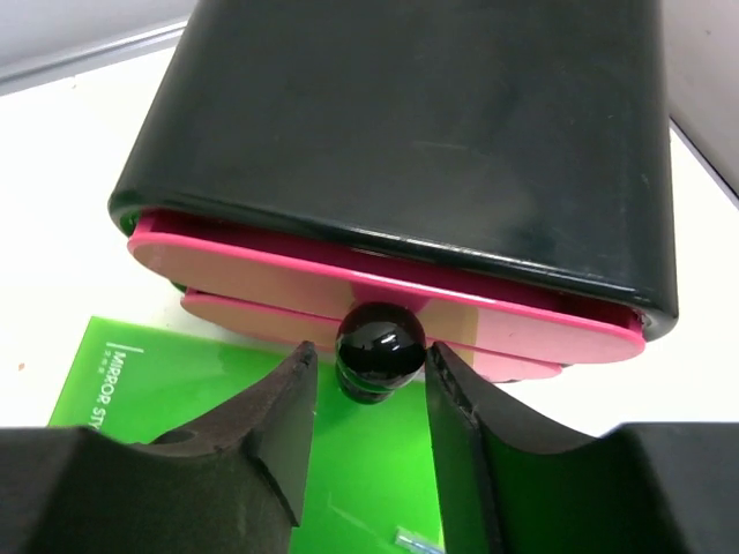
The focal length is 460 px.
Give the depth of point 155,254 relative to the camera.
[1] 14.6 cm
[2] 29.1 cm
[1]

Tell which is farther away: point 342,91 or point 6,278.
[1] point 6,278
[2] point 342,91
[1]

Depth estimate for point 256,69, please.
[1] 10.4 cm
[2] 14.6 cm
[2]

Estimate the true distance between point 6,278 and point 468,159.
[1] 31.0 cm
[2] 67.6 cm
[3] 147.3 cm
[1]

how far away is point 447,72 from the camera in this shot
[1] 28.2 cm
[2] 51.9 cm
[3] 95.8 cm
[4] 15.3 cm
[4]

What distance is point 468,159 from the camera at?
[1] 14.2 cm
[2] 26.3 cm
[1]

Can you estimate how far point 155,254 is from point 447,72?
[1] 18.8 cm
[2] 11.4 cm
[2]

